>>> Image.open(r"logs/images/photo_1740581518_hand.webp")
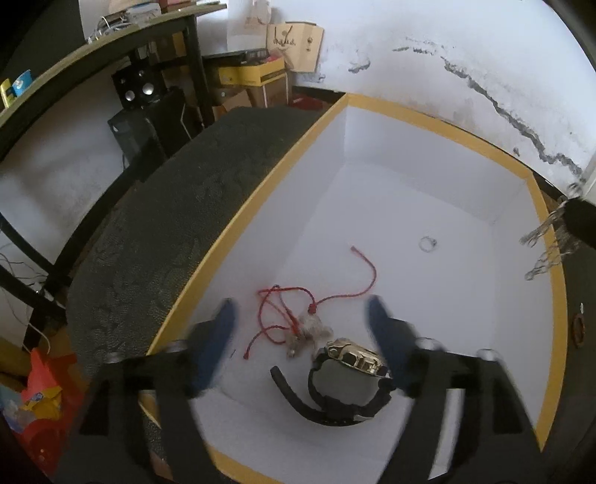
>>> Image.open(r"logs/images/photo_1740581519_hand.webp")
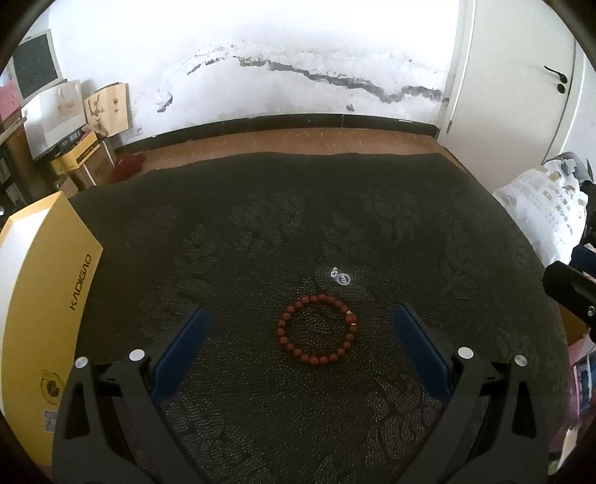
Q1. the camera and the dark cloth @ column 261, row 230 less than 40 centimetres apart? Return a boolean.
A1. True

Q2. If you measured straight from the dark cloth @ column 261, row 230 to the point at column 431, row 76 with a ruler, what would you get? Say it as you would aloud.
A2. One hundred seventy-five centimetres

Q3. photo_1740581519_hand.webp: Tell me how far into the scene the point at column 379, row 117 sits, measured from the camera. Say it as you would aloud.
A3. One hundred thirty-seven centimetres

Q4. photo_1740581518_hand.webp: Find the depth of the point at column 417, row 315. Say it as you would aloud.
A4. Eighteen centimetres

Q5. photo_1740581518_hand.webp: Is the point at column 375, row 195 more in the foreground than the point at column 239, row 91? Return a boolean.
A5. True

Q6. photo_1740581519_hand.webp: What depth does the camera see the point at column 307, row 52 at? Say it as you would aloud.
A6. One hundred centimetres

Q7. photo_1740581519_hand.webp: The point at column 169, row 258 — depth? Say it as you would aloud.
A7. Twenty-two centimetres

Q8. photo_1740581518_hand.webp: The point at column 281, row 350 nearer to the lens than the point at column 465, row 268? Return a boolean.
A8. True

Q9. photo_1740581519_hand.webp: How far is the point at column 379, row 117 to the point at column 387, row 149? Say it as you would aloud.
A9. Thirty-one centimetres

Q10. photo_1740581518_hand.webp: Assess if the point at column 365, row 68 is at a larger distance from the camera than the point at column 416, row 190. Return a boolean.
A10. True

